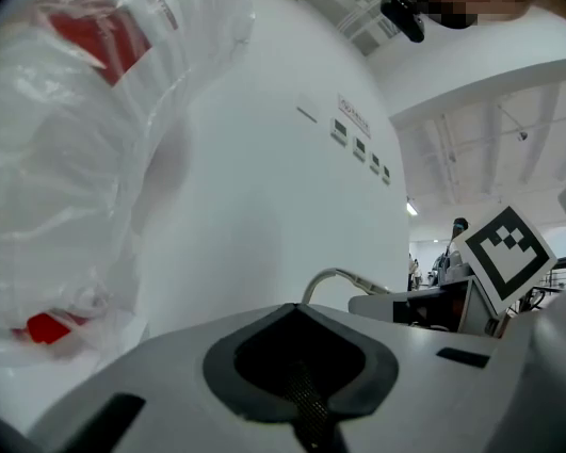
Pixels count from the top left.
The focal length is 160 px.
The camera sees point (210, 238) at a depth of twenty-eight centimetres.
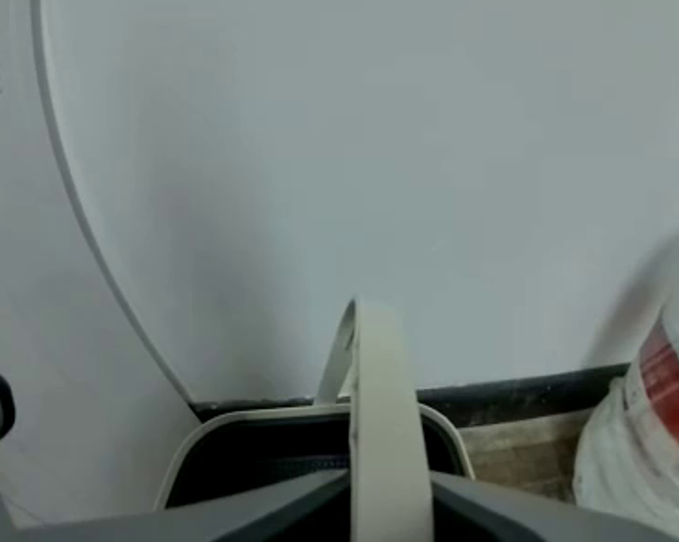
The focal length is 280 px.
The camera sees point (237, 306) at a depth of thirty centimetres.
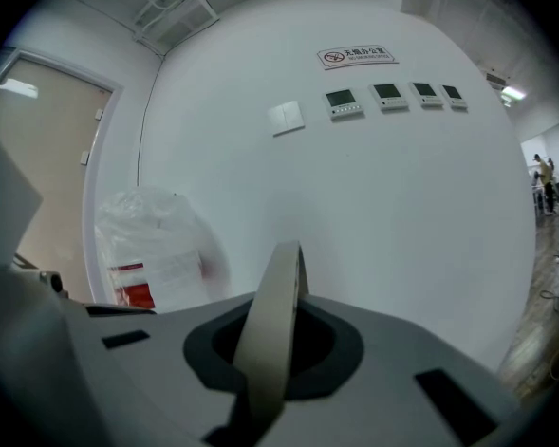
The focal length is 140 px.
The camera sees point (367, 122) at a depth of twenty-seven centimetres.
